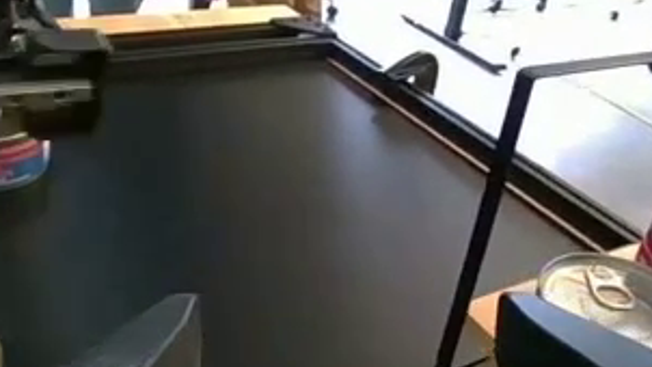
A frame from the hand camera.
Hey, which is nearer the camera, the spot at <616, 24> or the spot at <225, 63>?

The spot at <225, 63>.

Verify: the spot at <549, 113> has smaller depth from the camera than the spot at <603, 7>.

Yes.

how about the spot at <571, 145>, is it farther than 1.9 metres from the camera

Yes.

Of the spot at <182, 286> and the spot at <566, 307>, which lies nearer to the camera?

The spot at <566, 307>.

Can you measure the spot at <549, 113> to the spot at <566, 307>? Report lengths in m.

About 2.78 metres.

I want to know how far the spot at <182, 286> is from the spot at <616, 24>. Report lengths in m.

About 4.21 metres.

